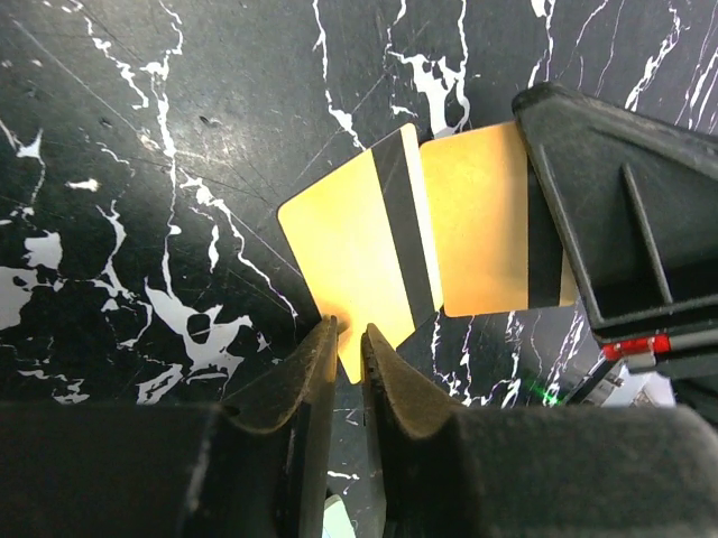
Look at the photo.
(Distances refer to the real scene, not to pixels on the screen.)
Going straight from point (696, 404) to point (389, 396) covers 173 mm.
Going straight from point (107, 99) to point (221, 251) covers 43 mm.
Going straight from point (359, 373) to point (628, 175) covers 114 mm.
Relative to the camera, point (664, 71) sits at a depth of 246 mm.
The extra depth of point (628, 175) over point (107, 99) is 49 mm.
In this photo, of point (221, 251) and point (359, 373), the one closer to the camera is point (221, 251).
